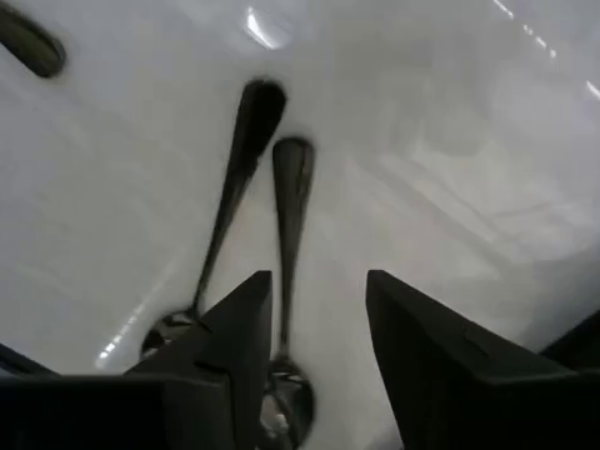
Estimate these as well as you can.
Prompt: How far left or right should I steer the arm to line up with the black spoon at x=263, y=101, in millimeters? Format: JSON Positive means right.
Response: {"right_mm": -22}

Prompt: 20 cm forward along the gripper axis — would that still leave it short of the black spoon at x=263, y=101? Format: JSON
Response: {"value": false}

